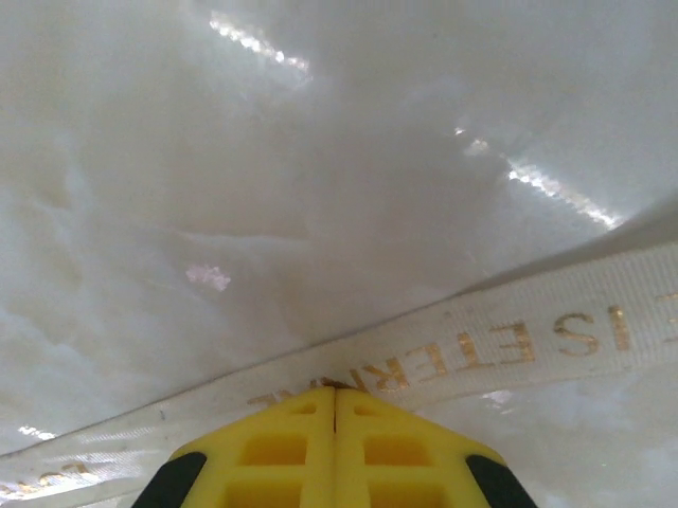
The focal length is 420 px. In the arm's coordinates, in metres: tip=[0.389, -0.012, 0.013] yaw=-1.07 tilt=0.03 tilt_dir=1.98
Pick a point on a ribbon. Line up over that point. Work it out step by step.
Ribbon: pixel (509, 344)
Where the gripper would land: (335, 408)
Offset right in the picture ≈ 0.034 m
Offset up in the picture ≈ 0.020 m
Picture right, in the arm's axes = (cos(yaw), sin(yaw)) = (cos(-1.07), sin(-1.07)) = (0.480, -0.877)
Picture up, in the arm's axes = (-sin(yaw), cos(yaw)) = (0.877, 0.480)
Move = offset right · picture right + offset up · picture up = 0.034 · (0.480, -0.877) + 0.020 · (0.877, 0.480) = (0.034, -0.020) m
New position = tip + move = (0.389, -0.012) + (0.034, -0.020) = (0.423, -0.032) m
Length of the move = √(0.034² + (-0.020)²) = 0.039 m
Lined up already (within 0.02 m)? 0.039 ≥ 0.02, so no
